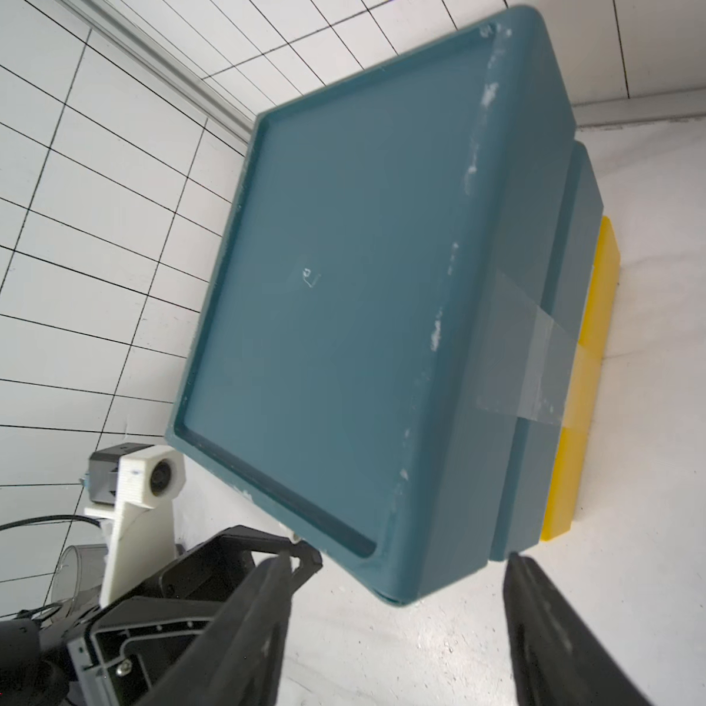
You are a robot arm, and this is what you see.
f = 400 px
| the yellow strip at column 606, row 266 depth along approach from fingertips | 22.2 cm |
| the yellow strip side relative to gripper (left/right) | Right |
